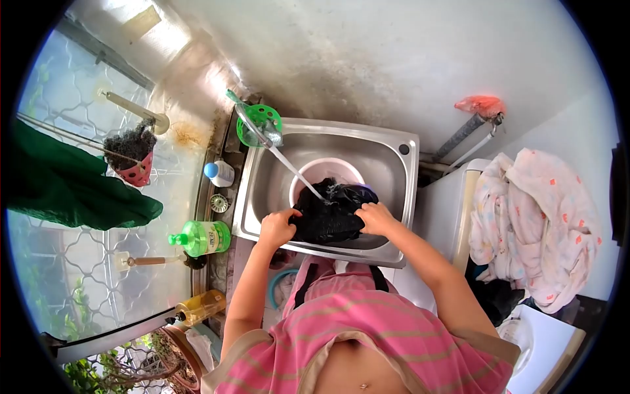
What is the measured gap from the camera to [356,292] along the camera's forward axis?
32.1cm

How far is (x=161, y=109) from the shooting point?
16.31 inches

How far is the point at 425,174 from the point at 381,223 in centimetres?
91.6

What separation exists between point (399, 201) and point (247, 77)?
0.75 metres

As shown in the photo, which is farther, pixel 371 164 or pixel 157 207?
pixel 371 164

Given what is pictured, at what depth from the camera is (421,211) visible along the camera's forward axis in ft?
2.70

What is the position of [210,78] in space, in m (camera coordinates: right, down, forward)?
(-0.352, -0.387, 0.530)

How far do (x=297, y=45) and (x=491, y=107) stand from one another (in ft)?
2.20

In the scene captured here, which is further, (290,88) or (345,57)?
(290,88)

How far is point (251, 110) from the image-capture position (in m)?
0.53

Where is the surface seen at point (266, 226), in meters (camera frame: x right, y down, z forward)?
(-0.119, 0.076, 0.471)

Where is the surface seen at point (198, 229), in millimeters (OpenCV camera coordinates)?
(-388, 115, 583)

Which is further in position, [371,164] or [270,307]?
[270,307]

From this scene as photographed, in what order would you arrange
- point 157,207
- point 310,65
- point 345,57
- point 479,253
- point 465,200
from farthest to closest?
point 310,65 > point 345,57 > point 465,200 > point 157,207 > point 479,253

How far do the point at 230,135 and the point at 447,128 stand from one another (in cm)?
100.3

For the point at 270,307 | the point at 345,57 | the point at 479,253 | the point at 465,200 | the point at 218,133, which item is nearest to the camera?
the point at 479,253

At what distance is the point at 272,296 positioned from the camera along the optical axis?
1.21 metres

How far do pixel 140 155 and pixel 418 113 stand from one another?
3.242ft

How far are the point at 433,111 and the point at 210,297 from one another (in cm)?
120.2

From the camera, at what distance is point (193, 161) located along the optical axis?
61.3 centimetres

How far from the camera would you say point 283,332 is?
278mm

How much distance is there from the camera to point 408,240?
43.8cm

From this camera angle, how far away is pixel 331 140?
75.7 cm
